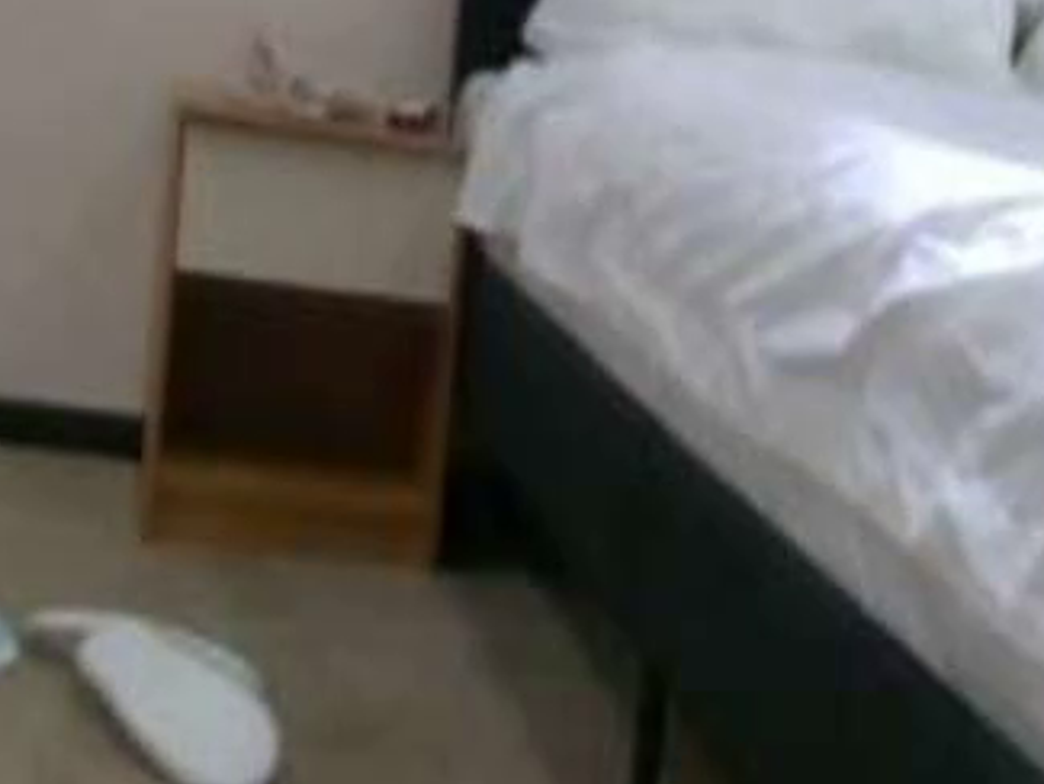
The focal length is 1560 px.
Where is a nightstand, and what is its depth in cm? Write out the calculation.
Location: (303, 351)
Edge pixels: (154, 312), (455, 339)
Size in the image = √((455 − 154)² + (339 − 312)²) = 302 px
Actual size ≈ 40.7 cm
Distance = focal length × actual size / size in the image = 1560 × 40.7 / 302 = 210.2 cm
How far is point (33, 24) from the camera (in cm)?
224.6
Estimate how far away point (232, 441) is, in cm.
212.2
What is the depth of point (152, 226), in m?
2.304
